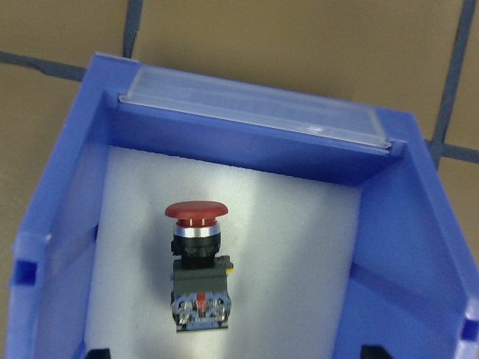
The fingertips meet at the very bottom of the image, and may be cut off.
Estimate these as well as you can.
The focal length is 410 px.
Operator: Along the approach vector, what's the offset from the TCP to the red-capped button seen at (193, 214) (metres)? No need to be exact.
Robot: ~0.08 m.
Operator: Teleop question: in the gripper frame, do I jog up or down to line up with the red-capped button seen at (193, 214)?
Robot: Up.
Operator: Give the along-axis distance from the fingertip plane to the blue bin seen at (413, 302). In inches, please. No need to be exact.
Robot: ~2 in.
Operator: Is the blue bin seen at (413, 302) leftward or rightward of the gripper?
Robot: Right.
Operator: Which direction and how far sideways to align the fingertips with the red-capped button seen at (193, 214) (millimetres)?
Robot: 18 mm left.
